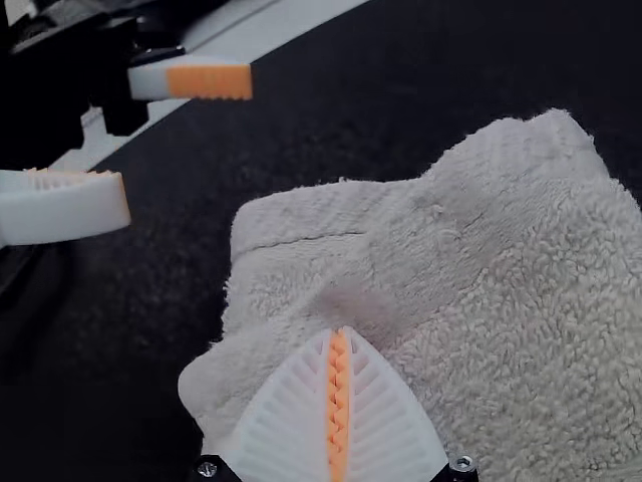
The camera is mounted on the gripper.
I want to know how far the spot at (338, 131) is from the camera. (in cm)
24.8 cm
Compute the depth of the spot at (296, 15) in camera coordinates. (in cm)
46.1 cm
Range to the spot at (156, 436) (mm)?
173 mm
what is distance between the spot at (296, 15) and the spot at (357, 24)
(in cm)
15.2 cm
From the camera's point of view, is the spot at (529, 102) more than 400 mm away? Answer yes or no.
no
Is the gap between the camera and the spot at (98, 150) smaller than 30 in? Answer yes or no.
yes
